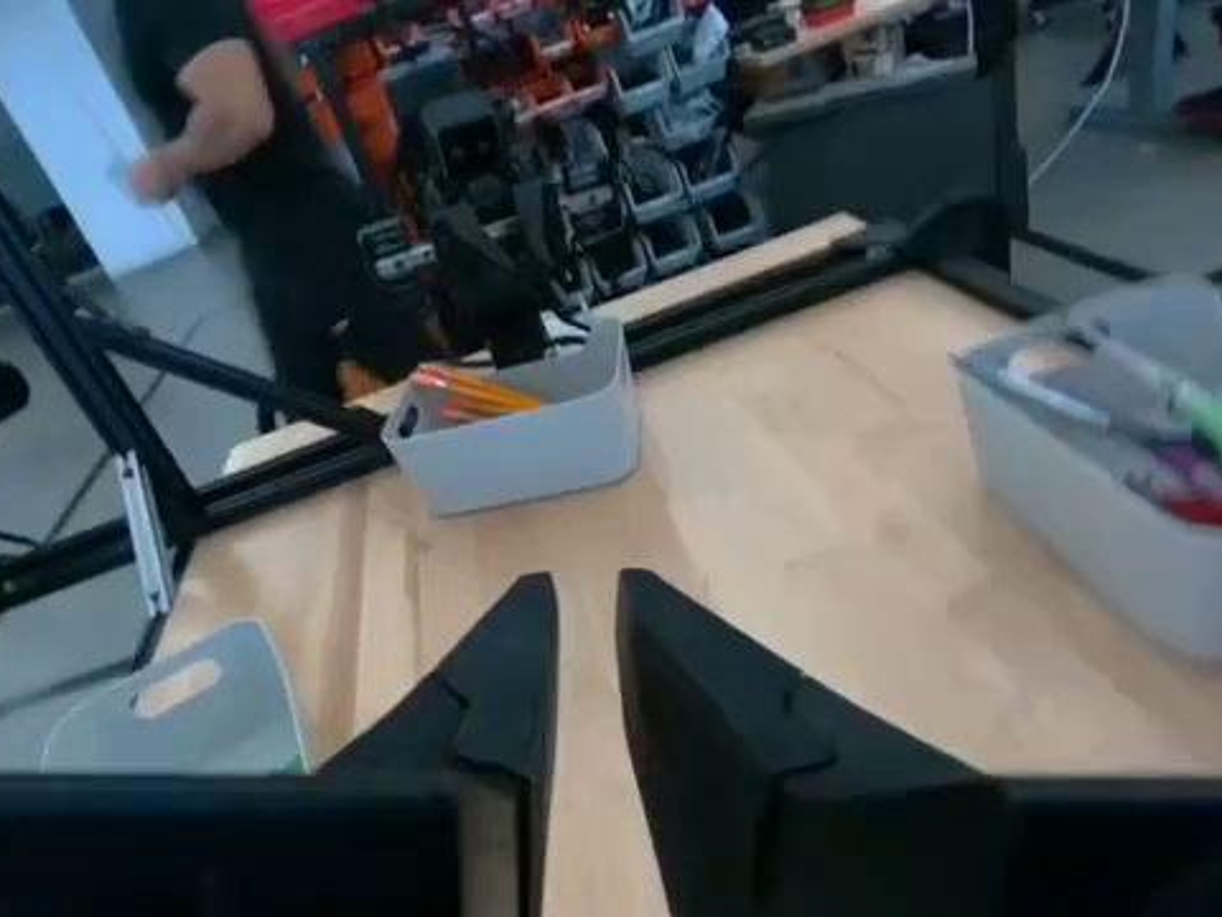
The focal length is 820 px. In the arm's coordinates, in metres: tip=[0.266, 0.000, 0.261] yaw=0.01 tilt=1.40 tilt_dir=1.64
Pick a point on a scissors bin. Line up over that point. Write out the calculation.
Scissors bin: at (1207, 584)
Where the gripper would land: below the picture
Error right in the picture ≈ 0.206 m
Error up in the picture ≈ 0.168 m
Picture right, in the arm's axes = (cos(yaw), sin(yaw)) = (cos(0.01), sin(0.01)) = (1.000, 0.010)
Picture up, in the arm's axes = (-sin(yaw), cos(yaw)) = (-0.010, 1.000)
Move = error right × picture right + error up × picture up = 0.206 × (1.000, 0.010) + 0.168 × (-0.010, 1.000) = (0.204, 0.170) m
New position = tip + move = (0.266, 0.000) + (0.204, 0.170) = (0.470, 0.170) m
Distance to move = √(0.204² + 0.170²) = 0.266 m
Lined up before moving (within 0.02 m)? 0.266 ≥ 0.02, so no
